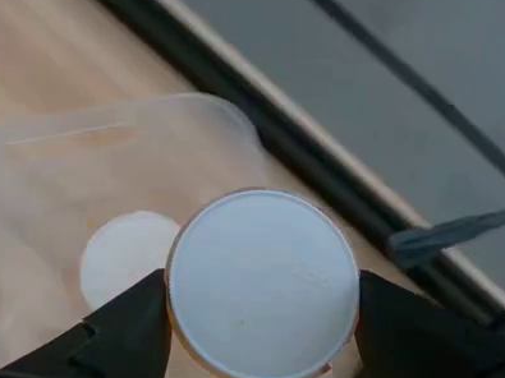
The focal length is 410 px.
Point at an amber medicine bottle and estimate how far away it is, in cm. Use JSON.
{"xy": [262, 286], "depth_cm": 9.5}
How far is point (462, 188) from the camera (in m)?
1.054
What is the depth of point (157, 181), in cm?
24.4
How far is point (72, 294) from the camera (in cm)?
21.8
